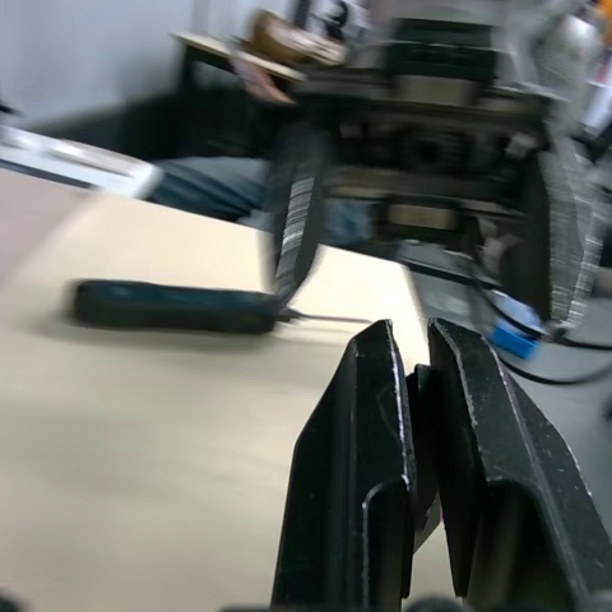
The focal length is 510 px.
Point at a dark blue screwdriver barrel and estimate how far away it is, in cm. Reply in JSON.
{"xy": [236, 315], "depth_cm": 42.5}
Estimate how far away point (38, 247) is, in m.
0.485
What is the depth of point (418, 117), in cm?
14.4
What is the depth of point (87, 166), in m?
0.979
